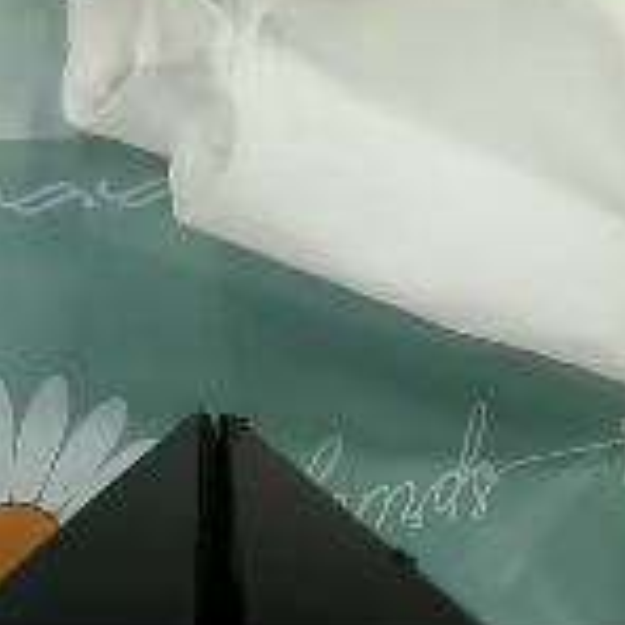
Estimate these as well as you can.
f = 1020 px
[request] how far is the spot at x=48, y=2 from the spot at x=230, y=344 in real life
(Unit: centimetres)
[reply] 12.5
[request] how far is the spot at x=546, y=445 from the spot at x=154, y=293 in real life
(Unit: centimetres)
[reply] 17.5
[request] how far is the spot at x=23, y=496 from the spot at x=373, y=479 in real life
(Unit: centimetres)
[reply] 12.8
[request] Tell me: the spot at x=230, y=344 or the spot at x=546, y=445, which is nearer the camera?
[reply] spot at x=230, y=344
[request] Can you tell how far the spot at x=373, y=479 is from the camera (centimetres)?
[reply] 37.3
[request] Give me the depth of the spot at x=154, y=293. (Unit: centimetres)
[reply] 32.9
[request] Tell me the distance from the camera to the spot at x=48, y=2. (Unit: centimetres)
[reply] 30.8
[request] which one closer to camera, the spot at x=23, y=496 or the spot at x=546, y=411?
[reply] spot at x=23, y=496
